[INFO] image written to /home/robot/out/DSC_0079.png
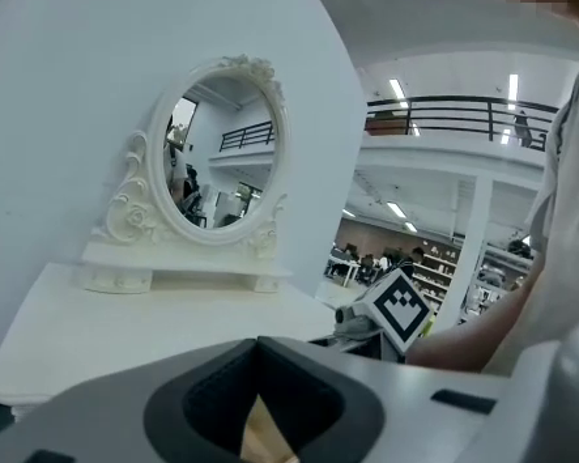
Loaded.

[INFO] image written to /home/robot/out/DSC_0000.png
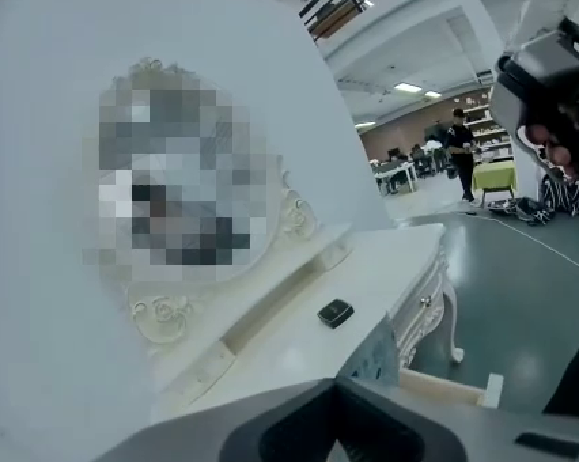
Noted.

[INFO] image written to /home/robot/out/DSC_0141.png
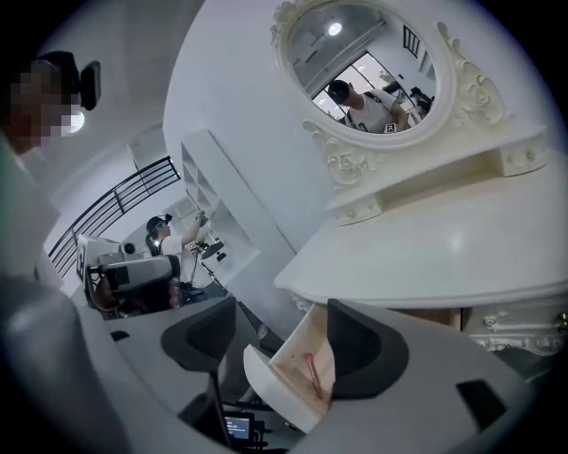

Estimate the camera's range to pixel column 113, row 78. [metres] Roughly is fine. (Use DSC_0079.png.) 0.33
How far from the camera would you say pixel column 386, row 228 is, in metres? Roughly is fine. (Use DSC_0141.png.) 0.30
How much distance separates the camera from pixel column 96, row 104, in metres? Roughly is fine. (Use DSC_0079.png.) 0.33
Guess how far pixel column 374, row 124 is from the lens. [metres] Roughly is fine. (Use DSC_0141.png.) 0.31
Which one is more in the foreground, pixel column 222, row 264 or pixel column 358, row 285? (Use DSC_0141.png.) pixel column 358, row 285
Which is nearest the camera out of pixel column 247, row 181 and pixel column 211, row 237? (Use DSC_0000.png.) pixel column 211, row 237
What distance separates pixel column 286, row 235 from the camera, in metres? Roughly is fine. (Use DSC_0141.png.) 1.09
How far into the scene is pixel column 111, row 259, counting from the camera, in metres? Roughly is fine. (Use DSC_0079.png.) 0.35
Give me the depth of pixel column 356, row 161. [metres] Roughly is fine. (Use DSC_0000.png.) 1.01
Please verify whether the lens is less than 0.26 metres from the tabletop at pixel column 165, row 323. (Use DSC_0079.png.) no
